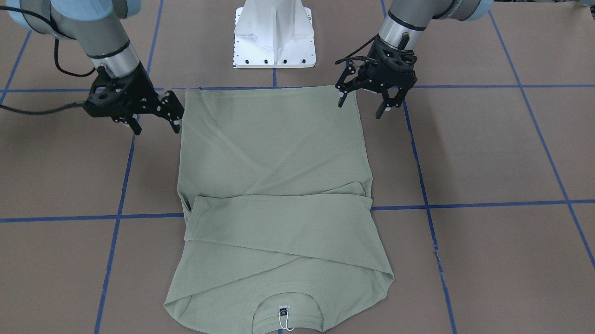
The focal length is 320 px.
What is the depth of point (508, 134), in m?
0.97
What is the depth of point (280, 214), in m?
0.82
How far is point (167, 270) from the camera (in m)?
0.76
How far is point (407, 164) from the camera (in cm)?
90.8
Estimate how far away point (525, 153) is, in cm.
93.5
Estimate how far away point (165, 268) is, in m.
0.76
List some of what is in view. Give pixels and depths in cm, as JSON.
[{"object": "olive green long-sleeve shirt", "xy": [281, 234], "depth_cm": 80.0}]
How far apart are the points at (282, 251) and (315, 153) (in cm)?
29.2
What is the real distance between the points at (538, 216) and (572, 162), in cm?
23.0
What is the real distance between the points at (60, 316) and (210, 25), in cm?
93.3
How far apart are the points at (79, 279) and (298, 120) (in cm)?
67.8
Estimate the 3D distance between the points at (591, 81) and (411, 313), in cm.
100.6
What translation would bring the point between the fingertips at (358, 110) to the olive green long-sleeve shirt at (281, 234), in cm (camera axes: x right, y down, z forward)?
-18.0, 29.9, 6.6
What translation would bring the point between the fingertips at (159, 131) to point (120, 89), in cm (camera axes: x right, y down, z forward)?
0.0, -5.7, -15.9
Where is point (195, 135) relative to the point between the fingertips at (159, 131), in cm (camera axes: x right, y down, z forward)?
2.2, -1.1, 18.4
